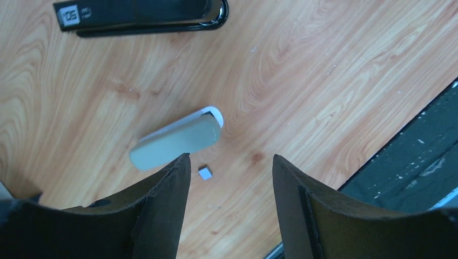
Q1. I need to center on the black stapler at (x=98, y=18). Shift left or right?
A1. Confirmed: left.

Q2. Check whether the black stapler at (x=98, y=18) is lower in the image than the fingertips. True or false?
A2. False.

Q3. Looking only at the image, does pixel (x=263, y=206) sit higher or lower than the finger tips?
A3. Pixel (x=263, y=206) is lower in the image.

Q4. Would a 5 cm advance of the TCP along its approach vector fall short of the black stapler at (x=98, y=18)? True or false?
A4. true

